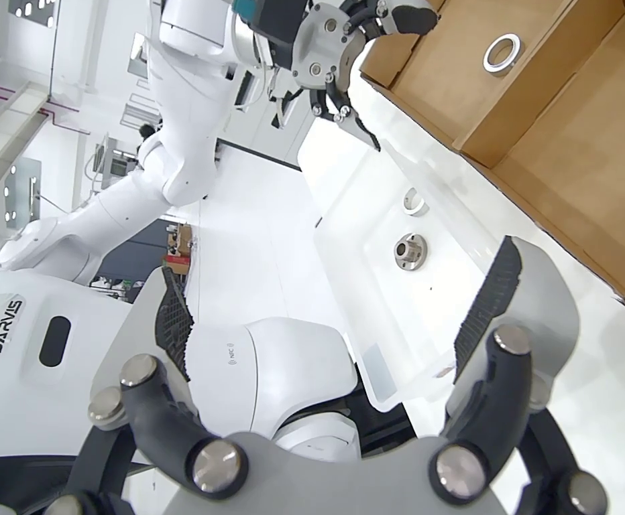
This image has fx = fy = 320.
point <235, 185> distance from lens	4428mm
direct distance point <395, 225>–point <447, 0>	393mm
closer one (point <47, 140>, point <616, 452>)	point <616, 452>
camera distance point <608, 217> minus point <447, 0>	-232mm
